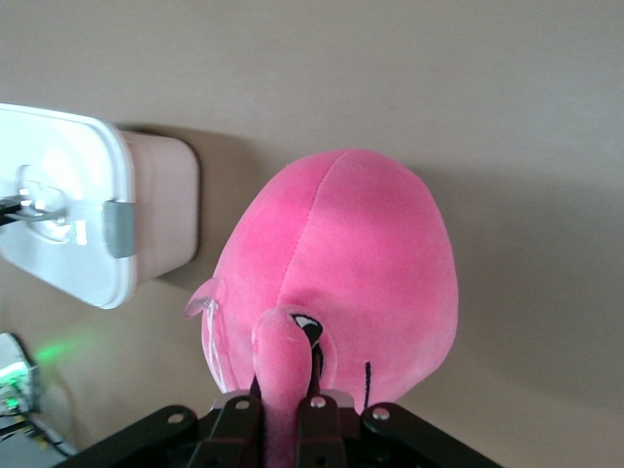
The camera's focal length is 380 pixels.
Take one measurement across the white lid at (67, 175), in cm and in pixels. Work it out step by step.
Real span: about 23.1 cm
Endpoints: (67, 113), (67, 292)
Span in pixels = 292 - 113 = 179 px
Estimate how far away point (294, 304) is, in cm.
16.2
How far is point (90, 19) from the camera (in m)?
0.61
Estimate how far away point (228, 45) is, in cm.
48.3
